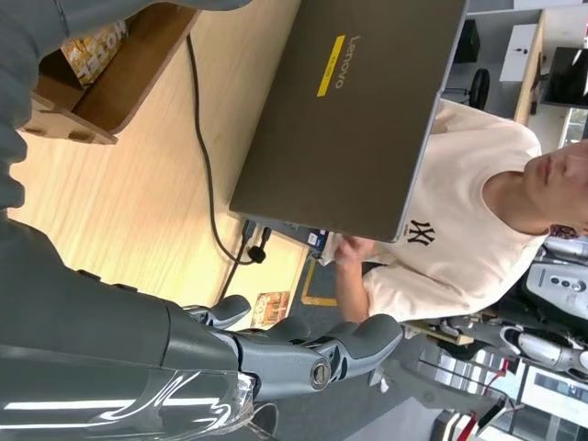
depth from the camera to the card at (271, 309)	0.605 m
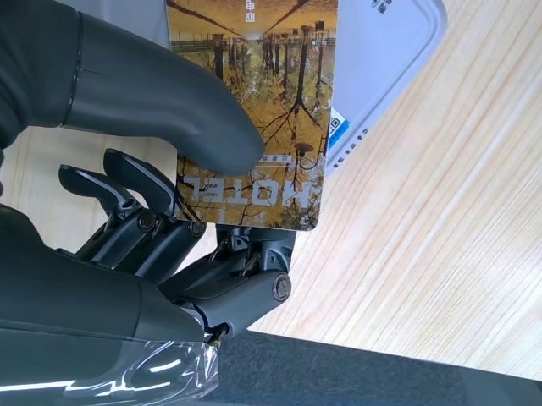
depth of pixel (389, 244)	0.222 m
